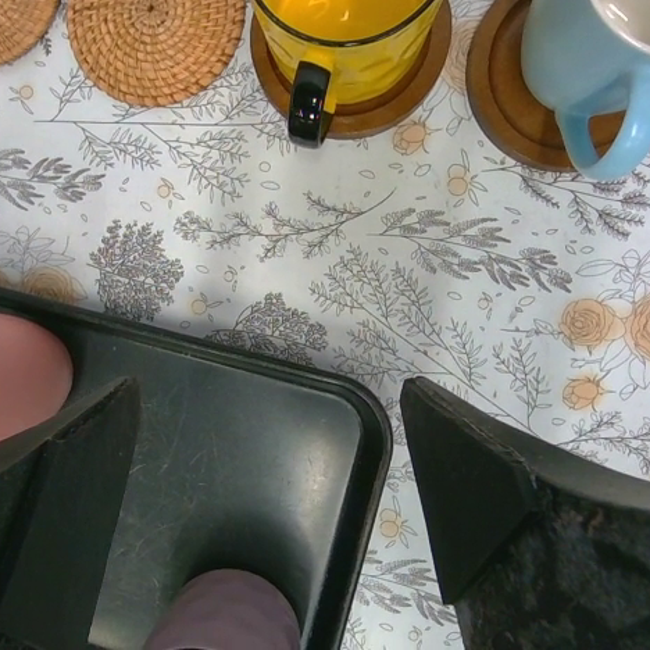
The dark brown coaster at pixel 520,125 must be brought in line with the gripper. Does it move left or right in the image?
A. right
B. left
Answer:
B
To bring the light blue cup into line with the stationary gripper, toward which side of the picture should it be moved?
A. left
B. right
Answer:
A
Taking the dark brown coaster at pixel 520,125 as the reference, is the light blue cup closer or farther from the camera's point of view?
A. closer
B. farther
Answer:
A
